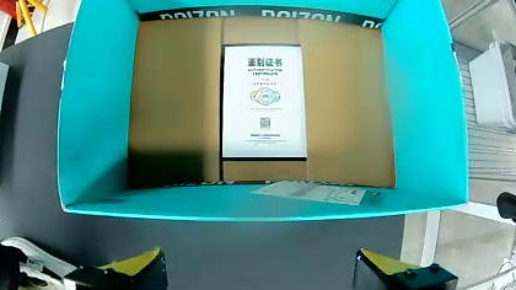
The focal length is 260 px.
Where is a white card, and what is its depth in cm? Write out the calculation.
Position in the image: (264, 124)
Opposite edges: (222, 102), (304, 102)
Size in the image = 304 - 222 = 82 px
True size ≈ 11.1 cm
Distance = focal length · true size / size in the image = 260 · 11.1 / 82 = 35.2 cm
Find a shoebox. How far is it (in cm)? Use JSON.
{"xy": [273, 92], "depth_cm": 34.5}
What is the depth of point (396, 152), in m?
0.340
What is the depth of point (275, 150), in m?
0.346
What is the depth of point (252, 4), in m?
0.310
